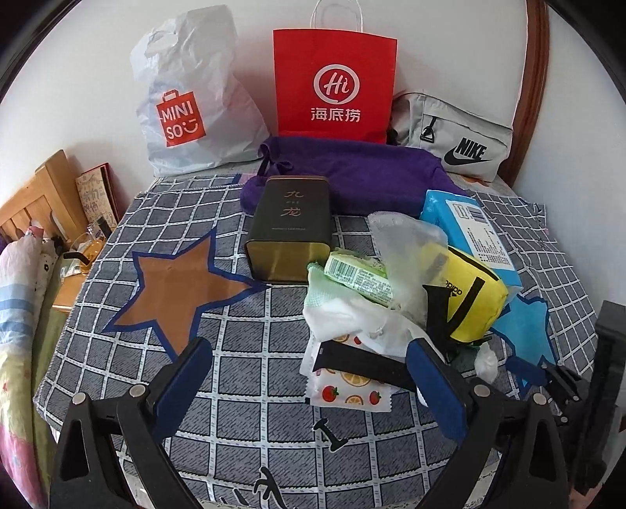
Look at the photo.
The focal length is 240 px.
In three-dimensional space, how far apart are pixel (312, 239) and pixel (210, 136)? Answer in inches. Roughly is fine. approx. 12 inches
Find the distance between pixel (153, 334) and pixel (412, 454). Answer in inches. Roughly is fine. approx. 10 inches
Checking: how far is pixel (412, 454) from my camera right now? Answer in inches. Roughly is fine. approx. 6 inches
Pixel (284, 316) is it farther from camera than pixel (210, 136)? no
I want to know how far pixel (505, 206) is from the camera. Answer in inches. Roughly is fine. approx. 15 inches
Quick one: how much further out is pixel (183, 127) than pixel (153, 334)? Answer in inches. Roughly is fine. approx. 4 inches
